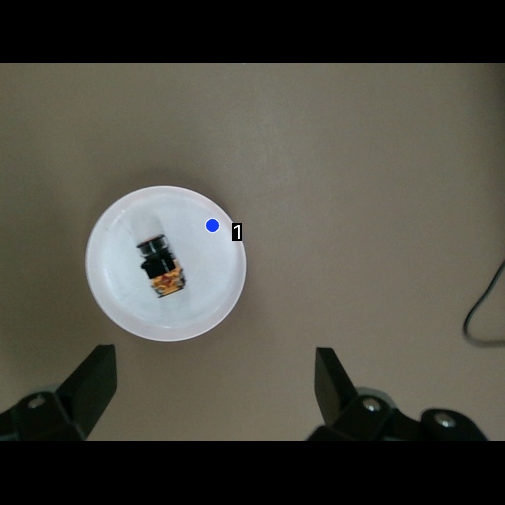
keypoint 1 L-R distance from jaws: 0.021 m to the left
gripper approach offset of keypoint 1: 0.239 m
